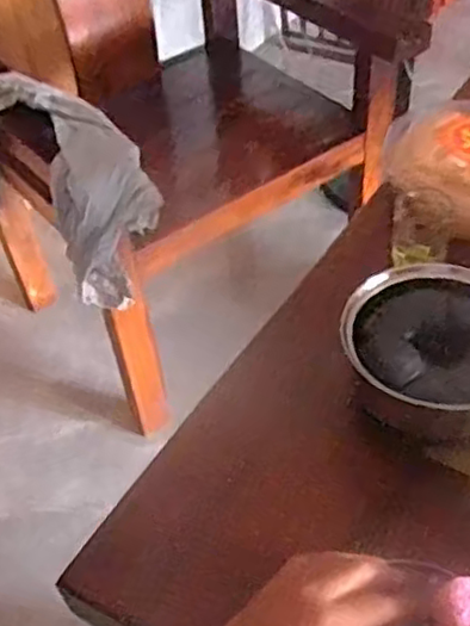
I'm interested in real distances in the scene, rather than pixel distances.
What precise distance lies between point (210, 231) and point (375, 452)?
30.13 inches

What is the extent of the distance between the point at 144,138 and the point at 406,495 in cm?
119.1

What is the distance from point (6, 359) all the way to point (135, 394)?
34.3 centimetres

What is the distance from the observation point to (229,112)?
1.743 m

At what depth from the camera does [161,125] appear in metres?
1.686

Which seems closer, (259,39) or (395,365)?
(395,365)

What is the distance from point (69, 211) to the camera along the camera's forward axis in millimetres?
1083

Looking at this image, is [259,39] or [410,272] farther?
[259,39]

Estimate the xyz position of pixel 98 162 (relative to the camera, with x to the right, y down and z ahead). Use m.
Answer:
(-0.184, -0.200, 1.083)

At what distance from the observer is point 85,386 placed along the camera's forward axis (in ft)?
5.311

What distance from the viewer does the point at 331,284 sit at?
2.571 feet

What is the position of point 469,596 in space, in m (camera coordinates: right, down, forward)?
(0.167, 0.202, 0.508)

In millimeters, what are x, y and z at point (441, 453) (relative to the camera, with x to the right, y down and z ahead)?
(187, 128, 662)

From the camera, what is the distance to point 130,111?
1.630 metres

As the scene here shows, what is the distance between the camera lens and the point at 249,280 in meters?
2.028

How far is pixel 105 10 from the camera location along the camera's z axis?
4.955ft

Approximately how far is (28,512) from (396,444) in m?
1.008

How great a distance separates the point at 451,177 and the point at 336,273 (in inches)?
7.36

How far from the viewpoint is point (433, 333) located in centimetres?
64.0

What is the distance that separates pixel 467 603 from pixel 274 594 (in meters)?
0.136
